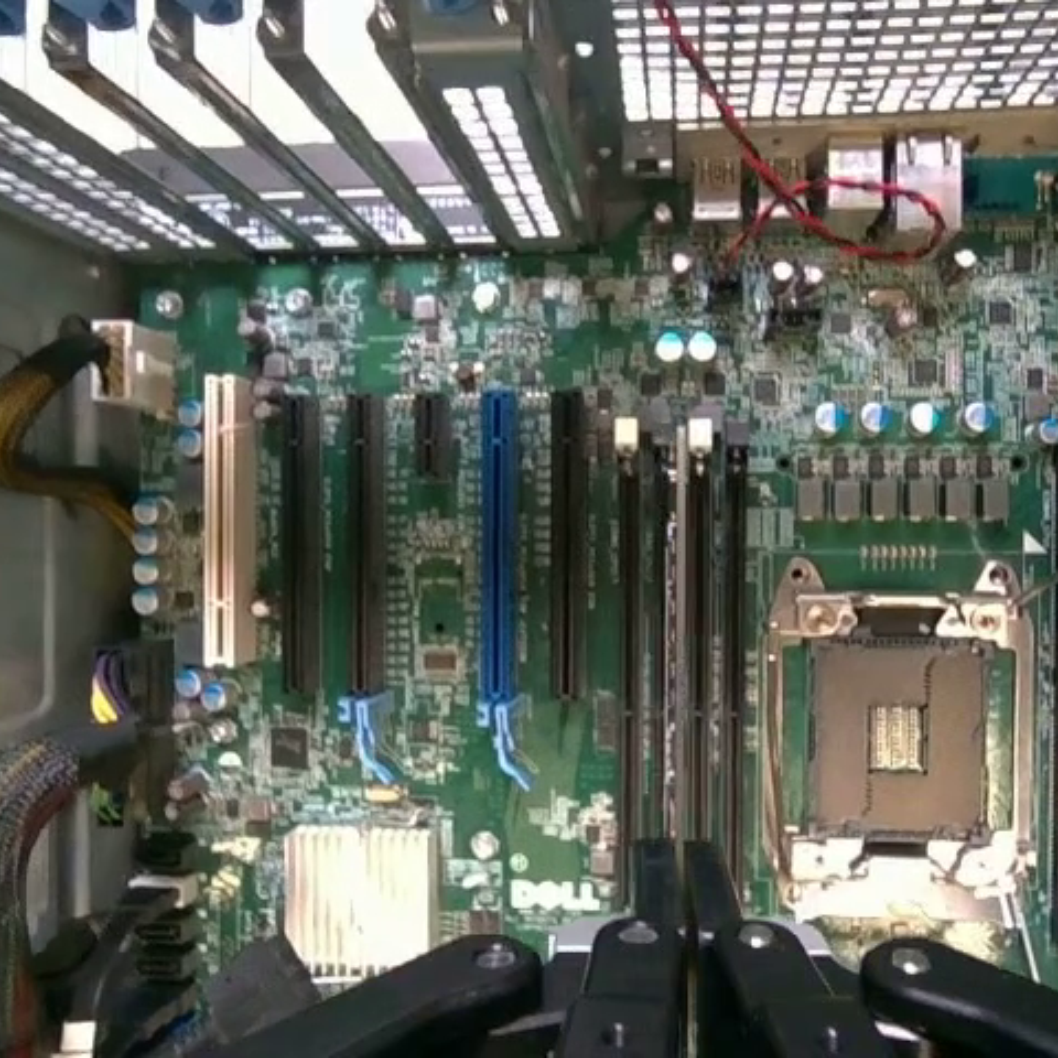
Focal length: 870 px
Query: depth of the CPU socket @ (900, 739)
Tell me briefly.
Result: The estimated depth of the CPU socket @ (900, 739) from the camera is 251 mm.
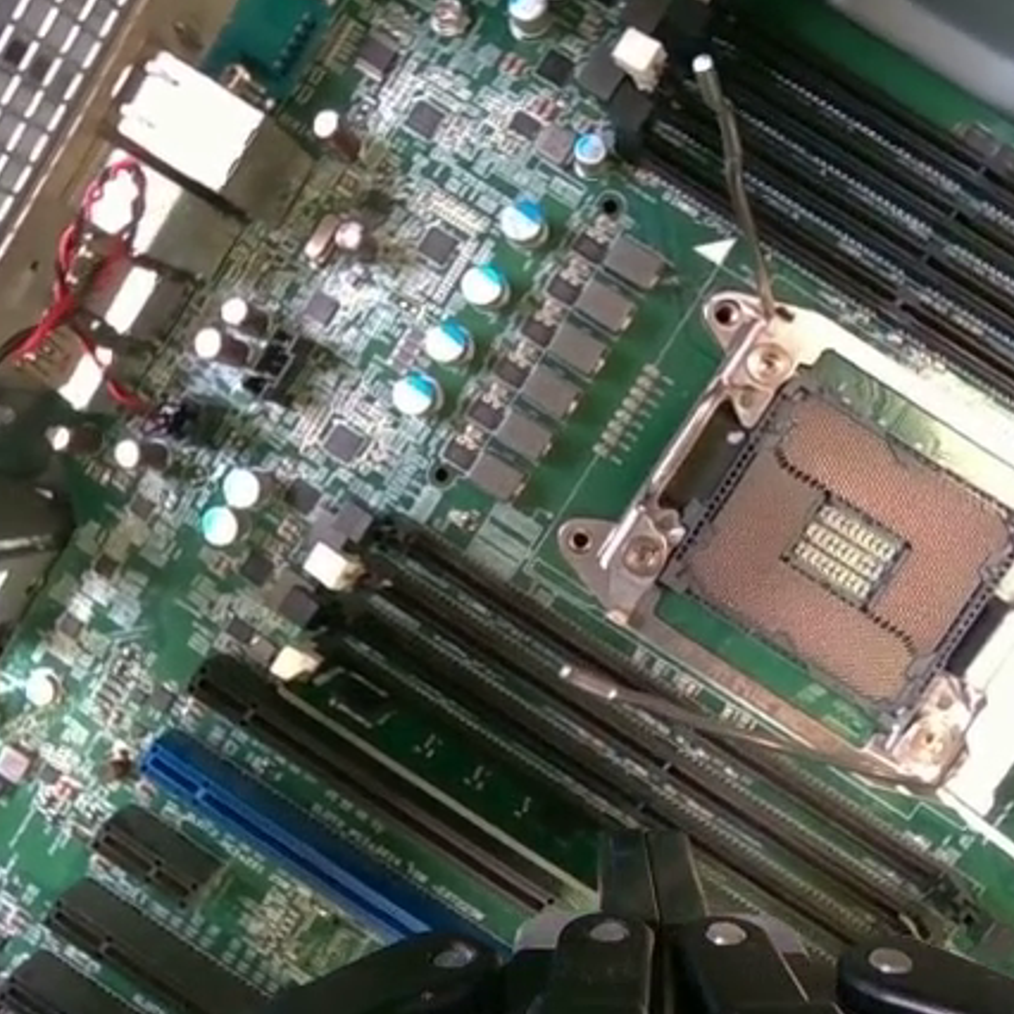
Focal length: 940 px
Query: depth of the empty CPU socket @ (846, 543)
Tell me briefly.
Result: The estimated depth of the empty CPU socket @ (846, 543) from the camera is 195 mm.
